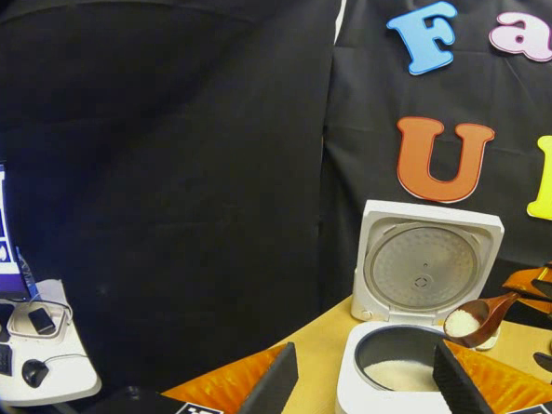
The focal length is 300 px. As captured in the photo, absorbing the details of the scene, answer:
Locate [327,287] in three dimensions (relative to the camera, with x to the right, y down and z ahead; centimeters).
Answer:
(17.7, 33.4, 104.4)

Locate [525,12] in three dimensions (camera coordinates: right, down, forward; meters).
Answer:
(0.716, -0.782, 0.511)

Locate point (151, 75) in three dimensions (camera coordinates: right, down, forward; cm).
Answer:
(-33.8, -35.2, 62.4)

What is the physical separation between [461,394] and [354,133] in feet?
3.12

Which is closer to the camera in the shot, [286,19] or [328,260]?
[286,19]

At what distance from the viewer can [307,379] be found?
45.1 centimetres

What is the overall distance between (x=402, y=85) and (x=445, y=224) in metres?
0.70

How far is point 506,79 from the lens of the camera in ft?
2.02

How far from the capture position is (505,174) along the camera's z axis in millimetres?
652

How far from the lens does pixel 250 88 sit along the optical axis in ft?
2.61

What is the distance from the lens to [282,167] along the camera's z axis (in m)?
0.91

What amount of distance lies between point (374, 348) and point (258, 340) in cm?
61.1

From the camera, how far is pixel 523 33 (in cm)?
53.7

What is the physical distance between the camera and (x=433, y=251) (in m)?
0.39

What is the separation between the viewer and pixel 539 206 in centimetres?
58.3

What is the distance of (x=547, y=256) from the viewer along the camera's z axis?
0.56 meters

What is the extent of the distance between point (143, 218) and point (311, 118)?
24.15 inches

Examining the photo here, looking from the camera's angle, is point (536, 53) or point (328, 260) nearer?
point (536, 53)

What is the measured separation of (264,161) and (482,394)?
84.3 centimetres

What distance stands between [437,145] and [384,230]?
0.56m
